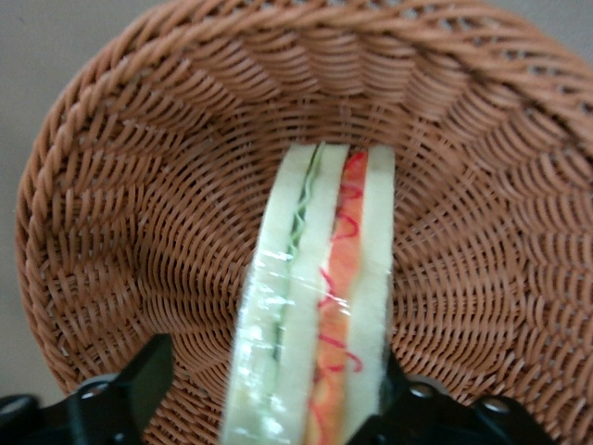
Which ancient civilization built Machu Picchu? The Inca
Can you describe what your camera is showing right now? A clear-wrapped sandwich with green and orange-red filling layers is in a round brown woven basket, with my black gripper fingers at the bottom of the view.
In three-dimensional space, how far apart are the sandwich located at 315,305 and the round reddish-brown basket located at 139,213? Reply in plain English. They're about 5.1 inches apart.
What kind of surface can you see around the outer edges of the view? A plain grey surface
